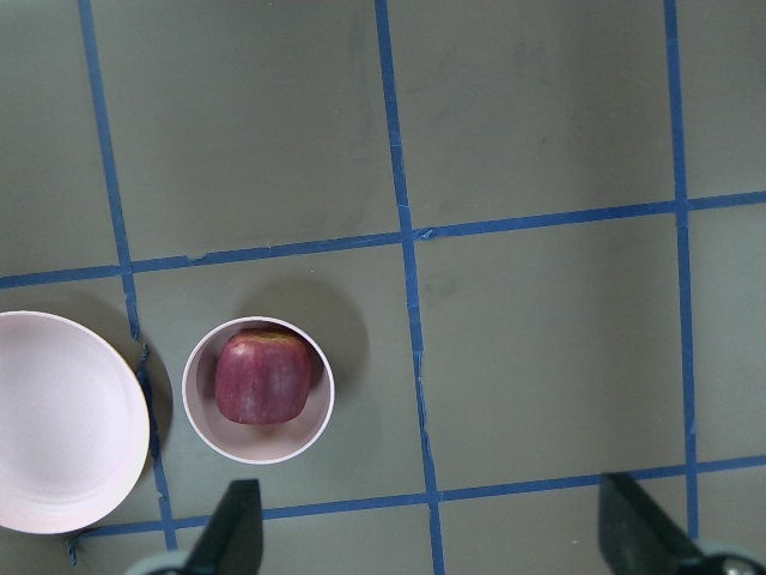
Query: Distance the end effector must still advance to come level with the bowl @ (278, 442)? Round it.
Result: ~30 cm
Query: How far do I shift left or right to line up with the apple? Round it.
Result: 11 cm to the left
Query: After a 13 cm push forward along its pointing axis, is the end effector still shy of the apple? Yes or no?
Result: yes
Query: how much do we shift the wrist sideways to center the fingers on the bowl @ (278, 442)
Round it.
Result: 10 cm to the left
